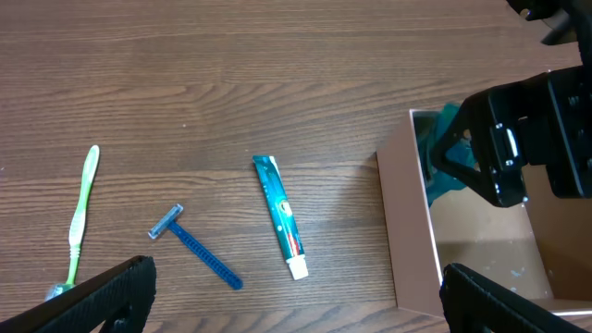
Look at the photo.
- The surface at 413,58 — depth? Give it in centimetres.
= 44.3
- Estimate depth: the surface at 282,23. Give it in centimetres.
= 44.9
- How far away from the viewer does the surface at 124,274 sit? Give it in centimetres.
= 7.9
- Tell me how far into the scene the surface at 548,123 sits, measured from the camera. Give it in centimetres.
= 15.1
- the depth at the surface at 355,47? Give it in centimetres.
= 44.3
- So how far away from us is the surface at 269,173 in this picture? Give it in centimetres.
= 34.7
